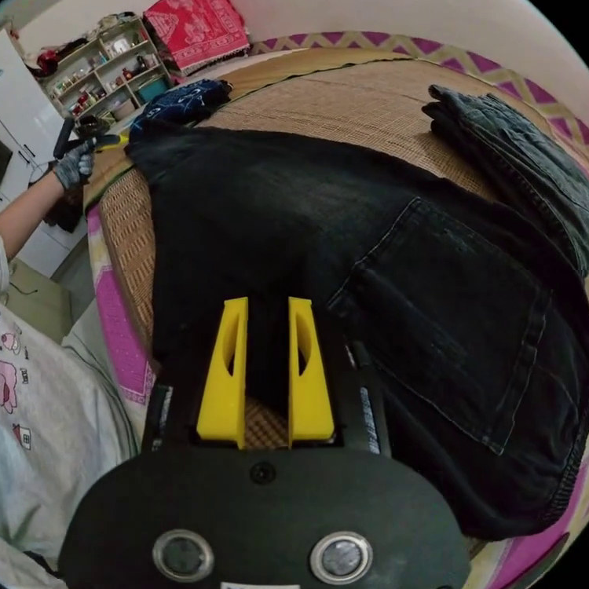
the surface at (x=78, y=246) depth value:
1769mm.
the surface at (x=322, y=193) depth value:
253mm.
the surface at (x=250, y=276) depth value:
213mm.
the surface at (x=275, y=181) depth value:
281mm.
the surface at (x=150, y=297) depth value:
247mm.
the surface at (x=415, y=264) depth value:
188mm.
